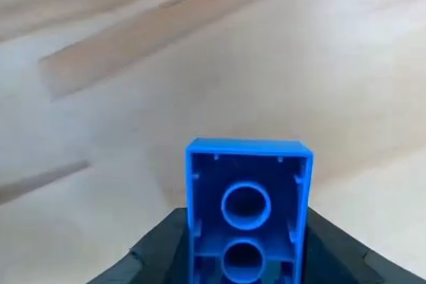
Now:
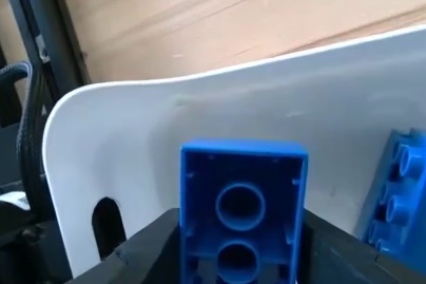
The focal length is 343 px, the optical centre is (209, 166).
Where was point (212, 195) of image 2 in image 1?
moved
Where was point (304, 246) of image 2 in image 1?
on the gripper
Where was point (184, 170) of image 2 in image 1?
moved
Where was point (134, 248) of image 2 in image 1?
on the gripper
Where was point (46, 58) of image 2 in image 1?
out of view
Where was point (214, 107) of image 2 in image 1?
out of view
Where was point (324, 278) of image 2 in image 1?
on the gripper
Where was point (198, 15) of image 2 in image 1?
out of view
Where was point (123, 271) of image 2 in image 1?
on the gripper
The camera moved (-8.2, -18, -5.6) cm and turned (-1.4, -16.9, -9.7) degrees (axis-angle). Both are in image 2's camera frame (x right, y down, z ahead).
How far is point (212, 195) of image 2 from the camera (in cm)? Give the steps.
Same point in image 1: it moved, so can't triangulate
Depth by eye ≈ 9.0 cm
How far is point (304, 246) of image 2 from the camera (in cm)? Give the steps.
Same point in image 1: it moves with the camera, so can't triangulate
Depth by eye ≈ 9.2 cm
